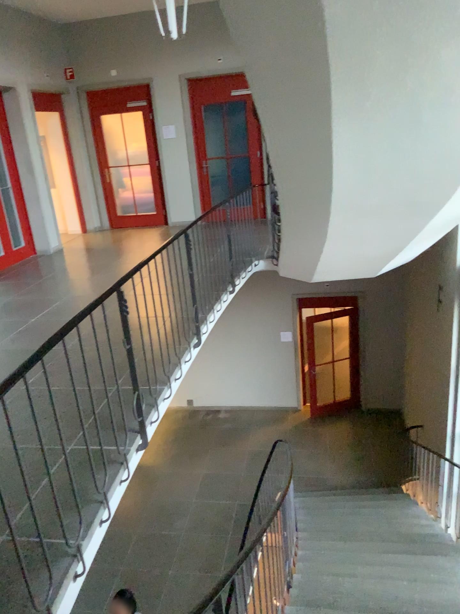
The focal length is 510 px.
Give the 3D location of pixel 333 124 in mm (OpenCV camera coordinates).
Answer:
(490, -825, 2395)

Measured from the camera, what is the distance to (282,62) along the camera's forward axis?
2053 millimetres

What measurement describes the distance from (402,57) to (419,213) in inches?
73.5

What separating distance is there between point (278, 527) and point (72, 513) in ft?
4.27

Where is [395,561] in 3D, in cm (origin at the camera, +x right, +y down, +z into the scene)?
(149, 233, 455)

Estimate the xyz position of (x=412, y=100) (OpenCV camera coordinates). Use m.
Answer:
(0.79, -0.86, 2.19)

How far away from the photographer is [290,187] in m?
3.38

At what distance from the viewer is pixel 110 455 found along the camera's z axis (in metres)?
2.83

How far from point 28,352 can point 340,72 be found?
3.37 m

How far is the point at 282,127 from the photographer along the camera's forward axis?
2.57m

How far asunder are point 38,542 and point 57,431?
66cm

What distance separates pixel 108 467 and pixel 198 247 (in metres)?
2.15

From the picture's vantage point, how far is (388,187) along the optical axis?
3.10 meters

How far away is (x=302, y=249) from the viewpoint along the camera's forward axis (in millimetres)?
4777

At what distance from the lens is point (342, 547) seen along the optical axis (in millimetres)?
4828

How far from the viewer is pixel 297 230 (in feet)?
14.1

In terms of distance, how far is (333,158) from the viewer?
2742mm
